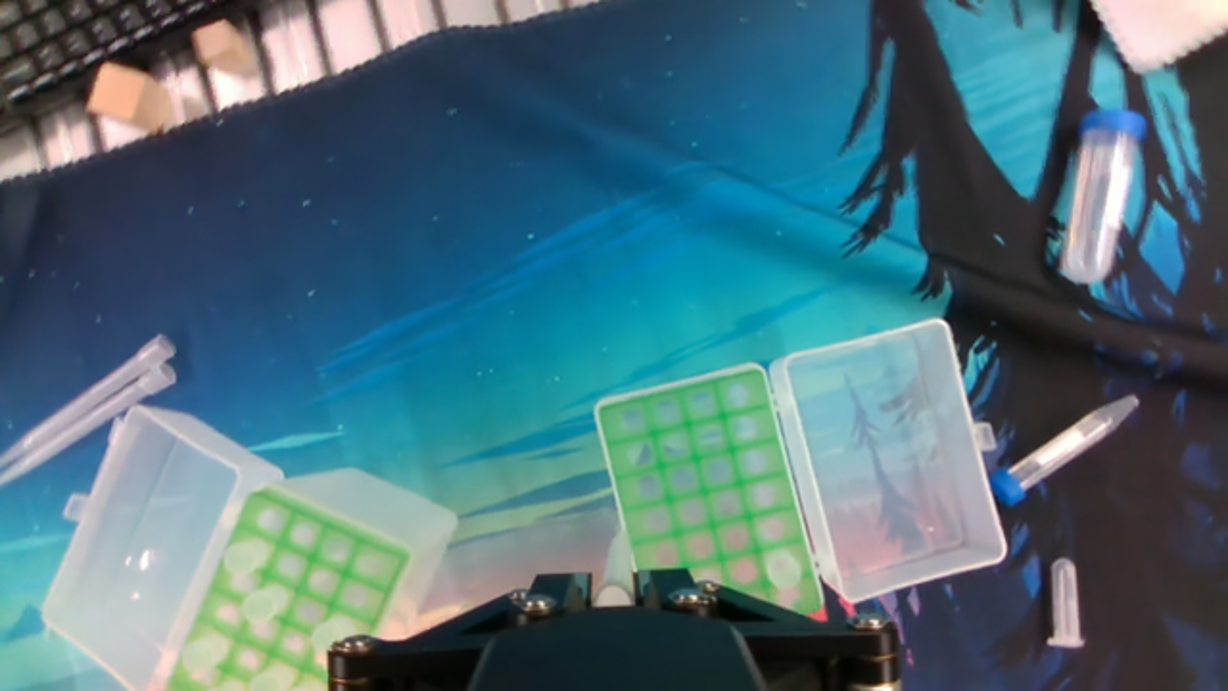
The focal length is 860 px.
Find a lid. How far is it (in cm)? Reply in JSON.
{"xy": [177, 480], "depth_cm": 56.5}
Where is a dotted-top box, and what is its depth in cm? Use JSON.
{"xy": [693, 448], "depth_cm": 42.3}
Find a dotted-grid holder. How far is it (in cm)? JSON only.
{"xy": [309, 572], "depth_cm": 42.8}
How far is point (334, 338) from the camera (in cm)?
56.5
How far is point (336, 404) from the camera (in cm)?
56.4
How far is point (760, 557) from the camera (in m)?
0.42
